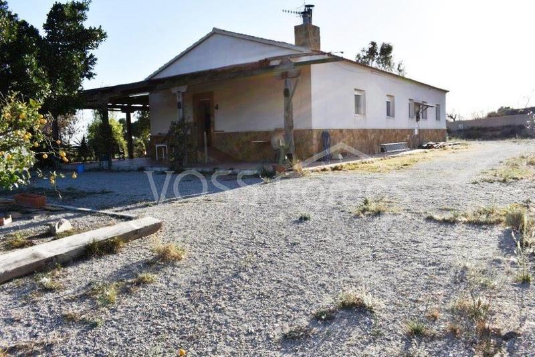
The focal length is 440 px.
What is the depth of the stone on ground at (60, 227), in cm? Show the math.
Edge pixels: (49, 230), (71, 223)
Physical size ≈ 27.9 cm
Apparent size = √((71 - 49)² + (230 - 223)²) = 23 px
Distance = focal length × physical size / apparent size = 440 × 27.9 / 23 = 533.7 cm
